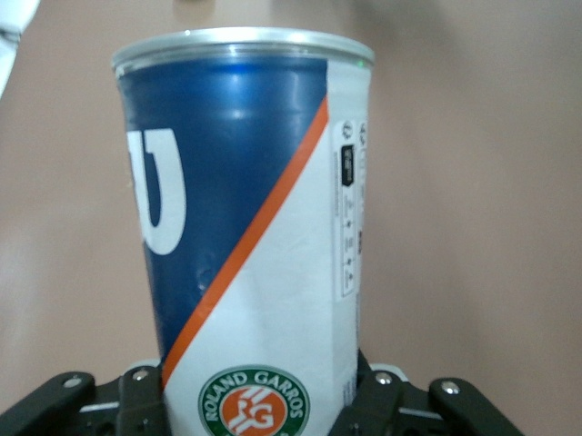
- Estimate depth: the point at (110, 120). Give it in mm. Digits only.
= 440
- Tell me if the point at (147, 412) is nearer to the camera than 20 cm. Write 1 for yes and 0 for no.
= 1
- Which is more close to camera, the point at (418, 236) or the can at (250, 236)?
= can at (250, 236)
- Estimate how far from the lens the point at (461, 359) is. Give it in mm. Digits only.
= 304
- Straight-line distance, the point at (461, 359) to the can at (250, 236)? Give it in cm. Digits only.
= 29.4
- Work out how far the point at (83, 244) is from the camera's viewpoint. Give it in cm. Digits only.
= 36.7
